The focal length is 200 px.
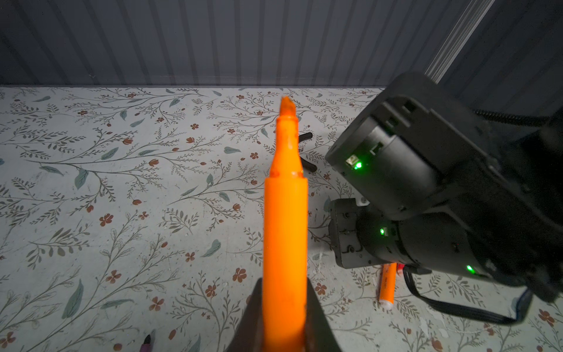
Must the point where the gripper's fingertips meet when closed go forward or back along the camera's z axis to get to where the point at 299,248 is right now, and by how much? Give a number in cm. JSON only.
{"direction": "back", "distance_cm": 2.8}

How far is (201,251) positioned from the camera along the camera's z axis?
26.1cm

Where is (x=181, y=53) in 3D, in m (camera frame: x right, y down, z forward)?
(-0.243, -0.276, 0.477)

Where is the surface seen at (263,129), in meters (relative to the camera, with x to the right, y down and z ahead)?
(-0.041, -0.095, 0.432)

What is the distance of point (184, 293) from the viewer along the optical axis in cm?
23.1

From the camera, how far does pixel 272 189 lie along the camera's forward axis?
0.218 ft

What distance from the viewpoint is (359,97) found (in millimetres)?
575

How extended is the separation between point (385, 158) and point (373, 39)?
0.610 metres

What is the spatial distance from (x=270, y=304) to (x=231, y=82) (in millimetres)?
582

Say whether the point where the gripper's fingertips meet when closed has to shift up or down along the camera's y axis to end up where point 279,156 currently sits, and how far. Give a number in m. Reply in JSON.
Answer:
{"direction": "up", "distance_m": 0.057}

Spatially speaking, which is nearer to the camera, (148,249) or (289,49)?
(148,249)

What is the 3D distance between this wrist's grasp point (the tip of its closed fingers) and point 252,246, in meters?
0.190

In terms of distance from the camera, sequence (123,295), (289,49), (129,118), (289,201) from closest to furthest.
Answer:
1. (289,201)
2. (123,295)
3. (129,118)
4. (289,49)

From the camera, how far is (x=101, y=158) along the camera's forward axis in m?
0.330

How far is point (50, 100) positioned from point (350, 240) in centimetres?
60.5

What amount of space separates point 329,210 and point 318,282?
108mm

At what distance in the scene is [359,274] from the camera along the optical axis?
27.1 cm

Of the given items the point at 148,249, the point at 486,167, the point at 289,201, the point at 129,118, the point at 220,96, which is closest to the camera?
the point at 289,201

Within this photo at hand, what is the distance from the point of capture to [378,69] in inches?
25.07

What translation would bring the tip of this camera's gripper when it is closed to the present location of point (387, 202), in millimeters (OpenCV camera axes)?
(65, -36, 27)

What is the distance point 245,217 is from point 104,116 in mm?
353

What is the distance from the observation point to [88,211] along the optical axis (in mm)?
274

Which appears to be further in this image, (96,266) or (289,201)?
(96,266)

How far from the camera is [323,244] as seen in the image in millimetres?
290

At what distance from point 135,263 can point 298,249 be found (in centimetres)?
26.8

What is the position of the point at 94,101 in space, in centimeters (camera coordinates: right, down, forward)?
(-39.2, -14.5, 41.3)

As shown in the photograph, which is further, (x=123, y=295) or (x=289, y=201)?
(x=123, y=295)
